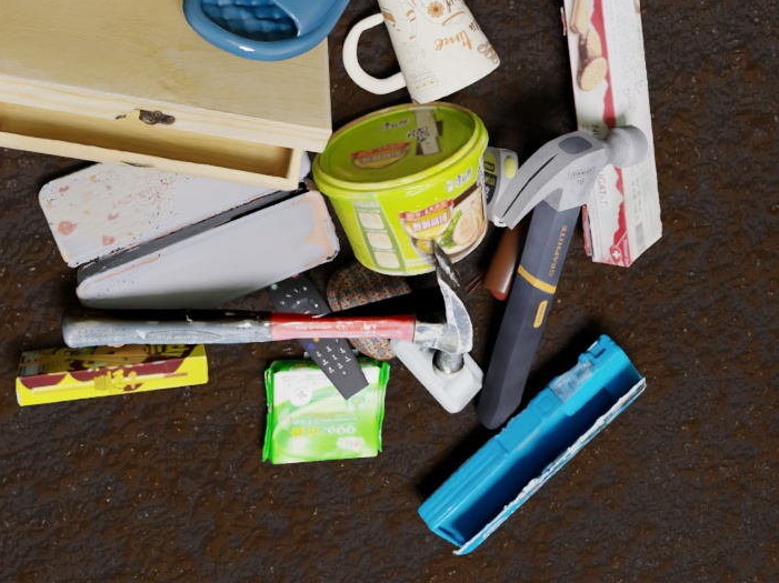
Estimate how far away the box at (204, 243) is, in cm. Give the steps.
Edges: (50, 232), (336, 232)
True size across the view: about 23.9 cm
Apparent size = 336 - 50 = 286 px
Focal length: about 1020 px
Distance from the camera = focal length * true size / apparent size = 1020 * 23.9 / 286 = 85.2 cm
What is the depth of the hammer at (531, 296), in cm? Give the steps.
Edges: (634, 126), (481, 424)
True size across the view: about 29.7 cm
Apparent size = sqrt((634 - 481)^2 + (424 - 126)^2) = 335 px
Distance from the camera = focal length * true size / apparent size = 1020 * 29.7 / 335 = 90.4 cm
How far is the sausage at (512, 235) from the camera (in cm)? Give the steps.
Edges: (503, 148), (499, 300)
True size across the view: about 13.8 cm
Apparent size = sqrt((503 - 499)^2 + (300 - 148)^2) = 152 px
Distance from the camera = focal length * true size / apparent size = 1020 * 13.8 / 152 = 92.6 cm
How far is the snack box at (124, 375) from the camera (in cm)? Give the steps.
Edges: (15, 379), (207, 359)
True size across the view: about 16.1 cm
Apparent size = sqrt((207 - 15)^2 + (379 - 359)^2) = 193 px
Distance from the camera = focal length * true size / apparent size = 1020 * 16.1 / 193 = 85.1 cm
